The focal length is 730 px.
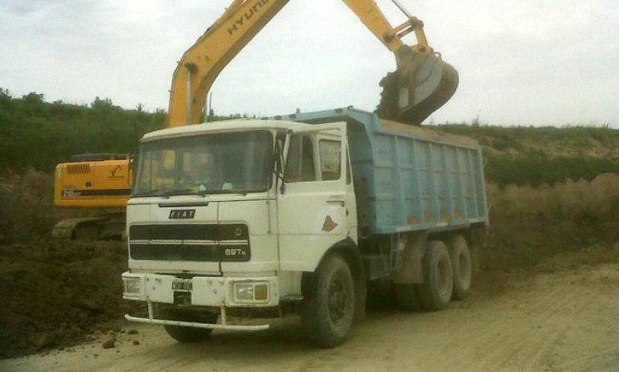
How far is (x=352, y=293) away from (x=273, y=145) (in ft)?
7.06

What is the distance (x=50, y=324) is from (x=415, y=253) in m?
5.26

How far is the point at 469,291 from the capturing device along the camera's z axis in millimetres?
13336

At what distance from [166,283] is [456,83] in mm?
6330

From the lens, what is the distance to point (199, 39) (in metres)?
12.7

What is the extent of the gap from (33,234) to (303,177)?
37.3ft

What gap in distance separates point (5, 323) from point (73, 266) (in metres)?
3.52

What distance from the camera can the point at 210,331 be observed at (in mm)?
9680

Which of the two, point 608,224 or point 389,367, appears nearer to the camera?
point 389,367

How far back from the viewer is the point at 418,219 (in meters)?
10.7

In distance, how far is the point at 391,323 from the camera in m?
10.5

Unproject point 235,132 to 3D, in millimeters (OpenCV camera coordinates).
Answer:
(-825, -597, 8148)

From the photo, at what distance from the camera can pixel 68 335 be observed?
383 inches

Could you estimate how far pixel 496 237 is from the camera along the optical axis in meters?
20.6

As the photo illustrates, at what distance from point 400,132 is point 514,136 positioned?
37.4 m

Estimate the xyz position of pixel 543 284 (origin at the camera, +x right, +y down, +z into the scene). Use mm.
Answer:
(4427, 1874, 13930)

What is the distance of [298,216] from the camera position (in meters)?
8.08

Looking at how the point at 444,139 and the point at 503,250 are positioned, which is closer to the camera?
the point at 444,139

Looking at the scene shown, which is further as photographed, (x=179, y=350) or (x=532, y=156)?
(x=532, y=156)

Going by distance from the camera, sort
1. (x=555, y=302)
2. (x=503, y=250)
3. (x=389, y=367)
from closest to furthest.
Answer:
(x=389, y=367) → (x=555, y=302) → (x=503, y=250)

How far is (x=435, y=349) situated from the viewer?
8453 mm

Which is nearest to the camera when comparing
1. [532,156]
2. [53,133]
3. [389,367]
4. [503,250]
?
[389,367]

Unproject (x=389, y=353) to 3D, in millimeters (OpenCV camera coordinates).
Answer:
(905, 1900, 8312)
